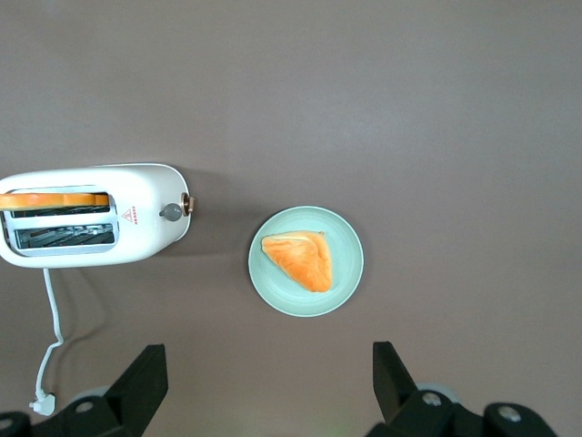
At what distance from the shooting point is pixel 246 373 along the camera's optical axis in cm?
66.6

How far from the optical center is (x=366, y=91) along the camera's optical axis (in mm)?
590

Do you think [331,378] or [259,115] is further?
[331,378]

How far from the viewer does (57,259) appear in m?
0.461

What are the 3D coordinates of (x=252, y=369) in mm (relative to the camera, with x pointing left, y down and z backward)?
(81, 285, -665)

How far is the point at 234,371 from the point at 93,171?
43.8cm

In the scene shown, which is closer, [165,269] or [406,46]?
[406,46]

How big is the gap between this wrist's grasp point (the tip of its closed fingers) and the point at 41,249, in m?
0.451

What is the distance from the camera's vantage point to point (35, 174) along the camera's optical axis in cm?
44.6

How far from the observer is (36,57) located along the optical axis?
1.874 feet

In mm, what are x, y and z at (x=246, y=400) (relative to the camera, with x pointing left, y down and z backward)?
(93, 350, -675)

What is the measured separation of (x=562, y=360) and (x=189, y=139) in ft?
2.680

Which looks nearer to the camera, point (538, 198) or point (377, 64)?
point (377, 64)

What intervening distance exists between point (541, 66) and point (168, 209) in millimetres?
649

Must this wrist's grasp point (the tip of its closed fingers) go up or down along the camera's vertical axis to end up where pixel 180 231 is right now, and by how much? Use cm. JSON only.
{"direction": "up", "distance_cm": 3.3}

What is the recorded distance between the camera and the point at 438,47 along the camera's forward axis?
1.908 ft

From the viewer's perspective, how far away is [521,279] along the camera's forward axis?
649 mm

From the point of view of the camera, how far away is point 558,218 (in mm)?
632

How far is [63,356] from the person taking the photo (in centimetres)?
65.4

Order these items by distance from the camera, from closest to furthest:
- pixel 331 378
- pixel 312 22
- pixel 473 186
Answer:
pixel 312 22, pixel 473 186, pixel 331 378

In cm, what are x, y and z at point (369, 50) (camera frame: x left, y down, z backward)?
(-12.4, -28.1, -58.0)

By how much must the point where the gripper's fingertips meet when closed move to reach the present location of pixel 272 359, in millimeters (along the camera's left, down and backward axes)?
(33, 212, -508)

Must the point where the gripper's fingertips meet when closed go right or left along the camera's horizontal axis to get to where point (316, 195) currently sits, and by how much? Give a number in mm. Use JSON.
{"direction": "right", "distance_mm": 47}

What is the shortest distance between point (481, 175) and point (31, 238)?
2.347ft

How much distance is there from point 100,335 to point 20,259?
0.250m

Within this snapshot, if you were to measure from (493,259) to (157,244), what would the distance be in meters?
0.578

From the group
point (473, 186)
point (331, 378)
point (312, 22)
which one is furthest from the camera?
point (331, 378)
